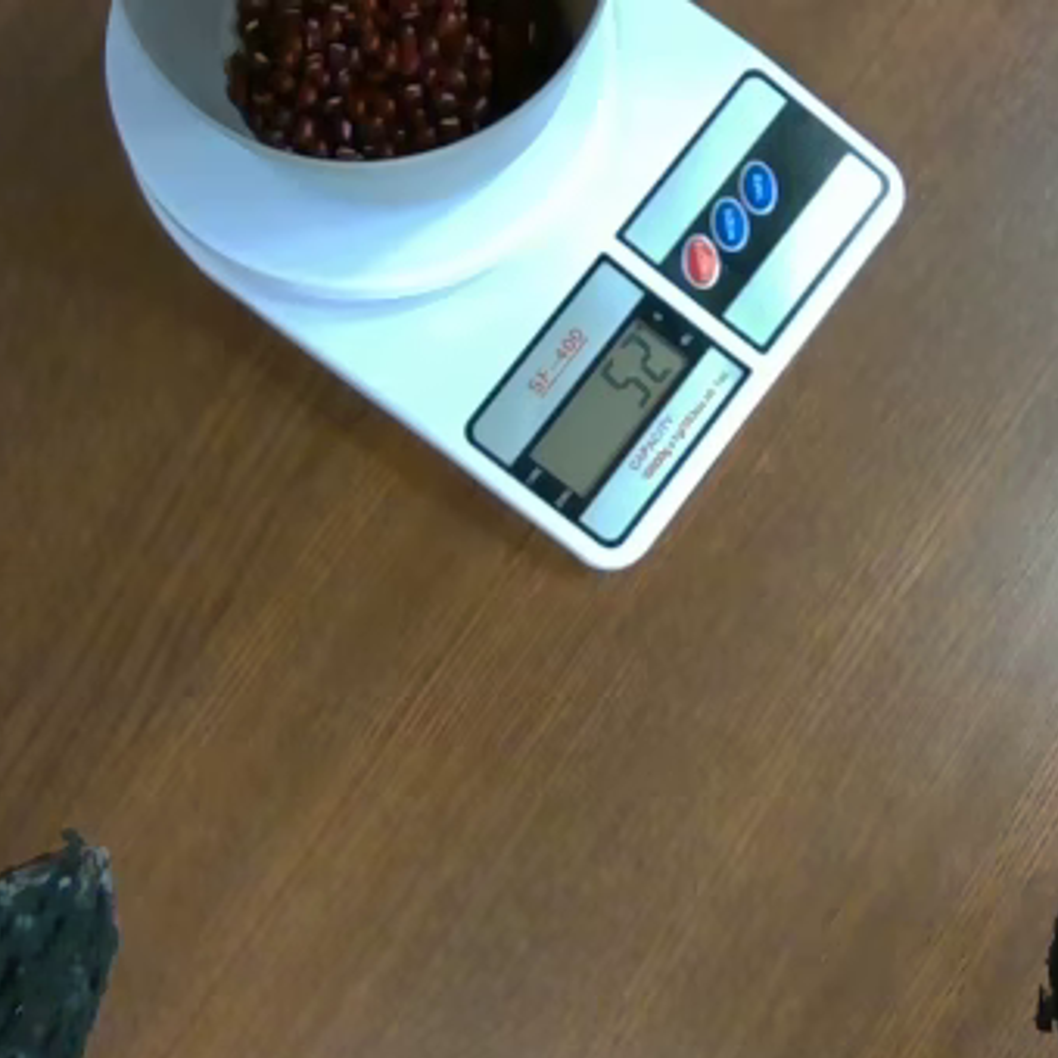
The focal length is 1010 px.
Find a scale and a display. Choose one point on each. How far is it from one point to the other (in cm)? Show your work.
Scale: pixel (567, 290), depth ≈ 29.3 cm
Display: pixel (636, 374), depth ≈ 29.4 cm
Gap across the image ≈ 3.1 cm
Depth gap = 29.4 - 29.3 = 0.1 cm
Distance = √(gap across the image² + depth gap²) = √(3.1² + 0.1²) = 3.1 cm
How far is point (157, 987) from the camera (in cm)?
28.9
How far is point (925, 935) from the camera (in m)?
0.295
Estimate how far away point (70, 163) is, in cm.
31.8
